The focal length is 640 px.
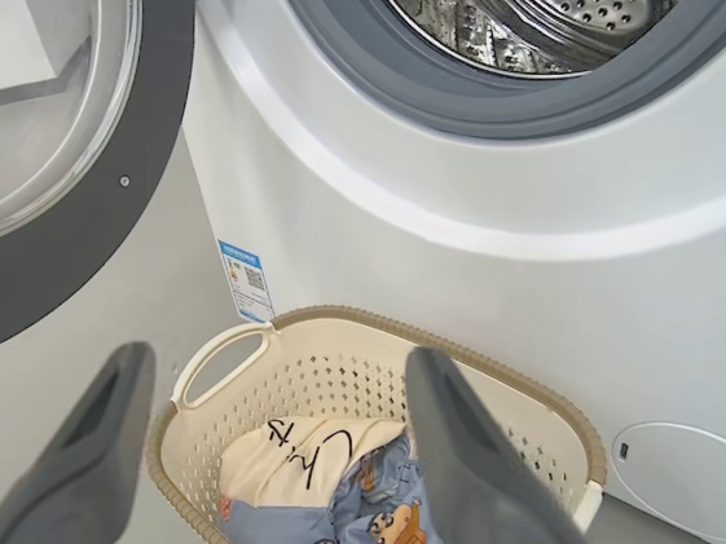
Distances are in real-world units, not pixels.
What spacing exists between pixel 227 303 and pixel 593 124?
0.515m

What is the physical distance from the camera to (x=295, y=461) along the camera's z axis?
0.504m

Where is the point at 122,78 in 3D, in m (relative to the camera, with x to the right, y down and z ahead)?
(-0.173, -0.141, 0.443)

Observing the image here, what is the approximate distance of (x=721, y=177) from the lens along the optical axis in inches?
13.99

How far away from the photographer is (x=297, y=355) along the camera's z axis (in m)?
0.568

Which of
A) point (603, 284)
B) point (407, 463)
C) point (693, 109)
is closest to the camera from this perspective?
point (693, 109)

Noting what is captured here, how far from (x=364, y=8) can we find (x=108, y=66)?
0.631ft

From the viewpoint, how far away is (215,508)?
505 mm

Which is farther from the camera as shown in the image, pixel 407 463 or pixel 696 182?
pixel 407 463

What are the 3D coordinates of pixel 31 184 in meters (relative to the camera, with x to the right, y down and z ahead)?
(-0.235, -0.063, 0.428)

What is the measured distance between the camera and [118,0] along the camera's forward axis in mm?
421

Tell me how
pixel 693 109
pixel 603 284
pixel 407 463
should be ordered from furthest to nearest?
pixel 407 463, pixel 603 284, pixel 693 109

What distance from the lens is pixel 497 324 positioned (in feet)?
1.614

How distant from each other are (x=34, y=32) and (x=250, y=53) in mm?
169

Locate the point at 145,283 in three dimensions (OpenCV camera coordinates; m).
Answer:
(-0.292, 0.015, 0.837)

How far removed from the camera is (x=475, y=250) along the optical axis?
18.40 inches

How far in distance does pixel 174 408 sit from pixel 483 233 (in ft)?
0.858

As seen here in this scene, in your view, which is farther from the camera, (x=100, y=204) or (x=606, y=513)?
(x=606, y=513)

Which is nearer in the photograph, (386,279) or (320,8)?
(320,8)

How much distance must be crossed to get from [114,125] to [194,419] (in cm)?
23.6

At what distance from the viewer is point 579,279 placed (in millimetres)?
427

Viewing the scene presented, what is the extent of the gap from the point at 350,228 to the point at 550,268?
16.4 centimetres

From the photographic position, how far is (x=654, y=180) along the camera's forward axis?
379 millimetres
